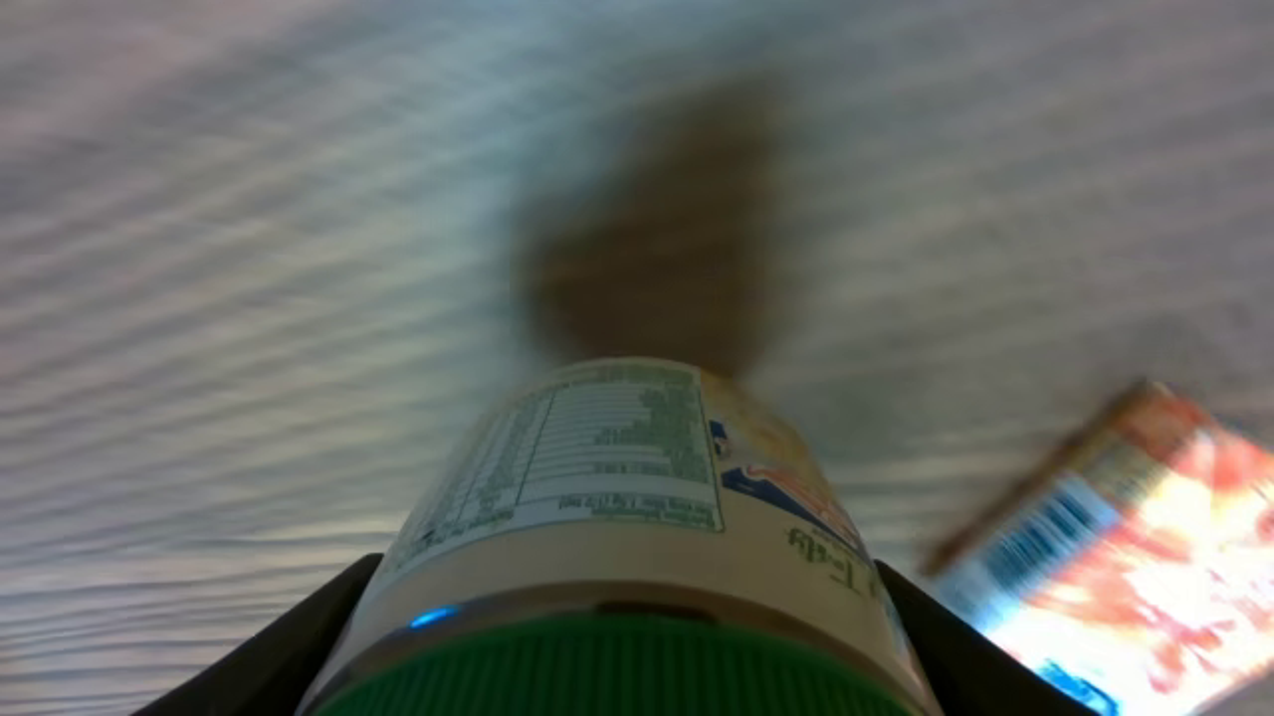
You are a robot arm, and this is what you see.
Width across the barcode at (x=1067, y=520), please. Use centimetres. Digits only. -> 1.3
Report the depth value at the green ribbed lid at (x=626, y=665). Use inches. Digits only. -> 2.1
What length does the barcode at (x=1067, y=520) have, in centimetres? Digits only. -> 2.8
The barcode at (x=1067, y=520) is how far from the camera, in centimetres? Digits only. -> 14.4
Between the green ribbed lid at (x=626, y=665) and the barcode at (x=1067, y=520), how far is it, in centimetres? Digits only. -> 13.4
